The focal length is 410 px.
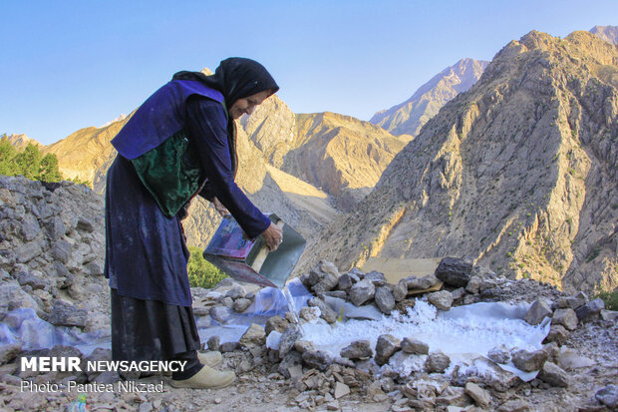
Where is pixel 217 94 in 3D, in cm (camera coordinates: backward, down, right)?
(-199, -53, -44)

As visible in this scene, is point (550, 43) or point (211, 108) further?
point (550, 43)

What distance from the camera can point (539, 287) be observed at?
10.4ft

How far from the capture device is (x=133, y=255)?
191cm

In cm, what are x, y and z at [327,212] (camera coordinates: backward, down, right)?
(-4022, 68, 179)

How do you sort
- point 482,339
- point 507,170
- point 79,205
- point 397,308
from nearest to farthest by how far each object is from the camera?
point 482,339 → point 397,308 → point 79,205 → point 507,170

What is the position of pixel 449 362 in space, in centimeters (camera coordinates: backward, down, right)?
(-209, 79, 71)

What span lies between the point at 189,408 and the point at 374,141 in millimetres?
58150

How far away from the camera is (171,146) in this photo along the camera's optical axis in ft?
6.27

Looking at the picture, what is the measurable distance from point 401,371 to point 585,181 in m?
20.8

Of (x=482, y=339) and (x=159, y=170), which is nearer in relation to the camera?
(x=159, y=170)

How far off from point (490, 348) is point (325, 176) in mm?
47823

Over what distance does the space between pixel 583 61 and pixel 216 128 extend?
28.3 metres

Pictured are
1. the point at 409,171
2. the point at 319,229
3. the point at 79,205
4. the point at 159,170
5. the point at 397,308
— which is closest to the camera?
the point at 159,170

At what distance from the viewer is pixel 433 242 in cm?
1991

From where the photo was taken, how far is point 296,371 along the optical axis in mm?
2312

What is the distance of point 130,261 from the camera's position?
6.27 ft

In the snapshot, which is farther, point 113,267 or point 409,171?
point 409,171

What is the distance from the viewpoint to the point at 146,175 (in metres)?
1.88

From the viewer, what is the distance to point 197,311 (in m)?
3.30

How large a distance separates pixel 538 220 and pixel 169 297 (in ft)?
61.8

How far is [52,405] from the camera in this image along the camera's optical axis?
6.01 ft

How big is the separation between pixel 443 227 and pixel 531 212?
155 inches
